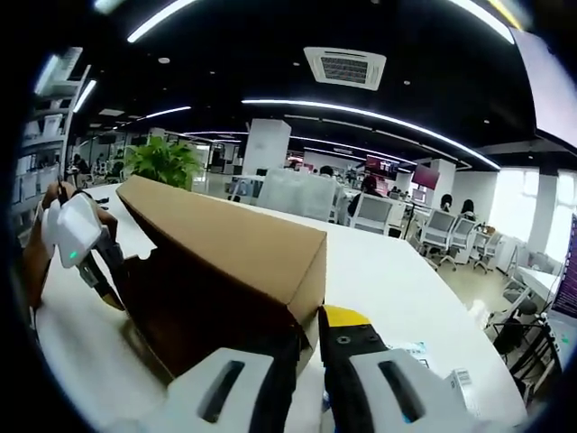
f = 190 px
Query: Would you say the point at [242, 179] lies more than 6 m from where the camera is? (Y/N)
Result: N
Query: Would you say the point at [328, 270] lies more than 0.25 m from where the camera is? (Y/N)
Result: Y
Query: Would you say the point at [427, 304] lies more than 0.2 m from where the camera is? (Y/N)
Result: Y
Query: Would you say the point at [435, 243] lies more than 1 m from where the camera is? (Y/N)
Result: Y
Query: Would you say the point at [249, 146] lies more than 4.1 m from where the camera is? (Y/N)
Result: Y
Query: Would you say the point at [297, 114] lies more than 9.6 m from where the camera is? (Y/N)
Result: N
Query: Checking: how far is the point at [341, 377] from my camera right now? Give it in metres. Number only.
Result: 0.05
